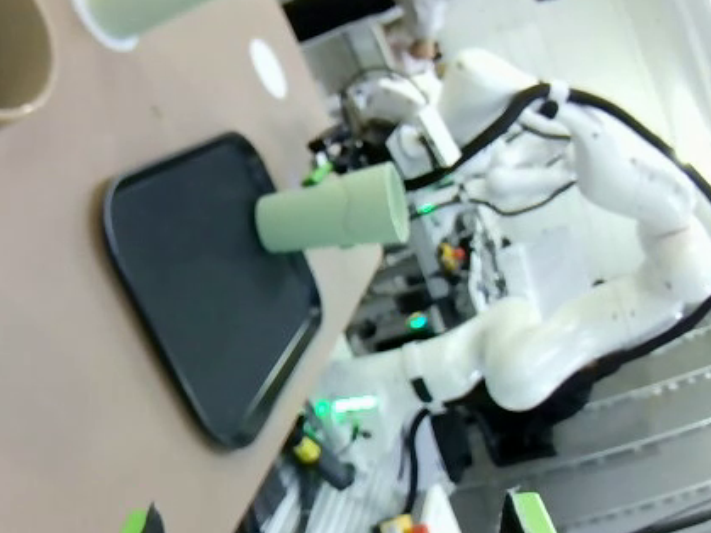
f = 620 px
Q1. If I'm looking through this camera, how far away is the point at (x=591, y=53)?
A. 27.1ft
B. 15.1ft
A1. B.

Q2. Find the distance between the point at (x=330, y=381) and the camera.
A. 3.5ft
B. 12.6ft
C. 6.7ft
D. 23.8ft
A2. A.

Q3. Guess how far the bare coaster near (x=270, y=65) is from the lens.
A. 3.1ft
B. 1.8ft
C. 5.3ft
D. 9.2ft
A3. A.

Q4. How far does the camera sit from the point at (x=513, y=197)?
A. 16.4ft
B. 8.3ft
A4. B.

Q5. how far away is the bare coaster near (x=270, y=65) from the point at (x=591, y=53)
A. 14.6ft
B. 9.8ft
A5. A.

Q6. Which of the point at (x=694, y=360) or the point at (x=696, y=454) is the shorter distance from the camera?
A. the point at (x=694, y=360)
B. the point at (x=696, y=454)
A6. B.

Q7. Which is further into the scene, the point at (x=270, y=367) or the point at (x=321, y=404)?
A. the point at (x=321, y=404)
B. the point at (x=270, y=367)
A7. A.

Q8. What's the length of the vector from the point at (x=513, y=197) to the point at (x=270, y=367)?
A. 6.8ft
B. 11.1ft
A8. A.

